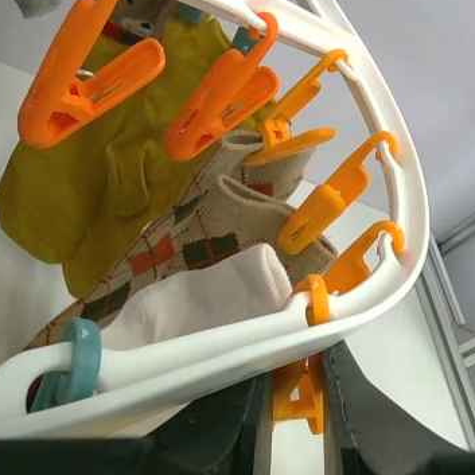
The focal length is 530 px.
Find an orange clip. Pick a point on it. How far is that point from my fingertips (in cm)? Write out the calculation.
Where the fingertips would meet: pixel (296, 350), depth ≈ 14.9 cm
Orange clip: pixel (237, 86), depth ≈ 20.9 cm
Ahead = object depth − fingertip depth = 20.9 − 14.9 = 6.0 cm
Right of the fingertips ≈ -2.3 cm
Down from the fingertips ≈ -9.7 cm
Distance = √(ahead² + right² + down²) = √(6.0² + (-2.3)² + (-9.7)²) = 11.6 cm
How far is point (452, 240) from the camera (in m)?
1.108
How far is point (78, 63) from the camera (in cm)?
16.3
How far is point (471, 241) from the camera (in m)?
1.085
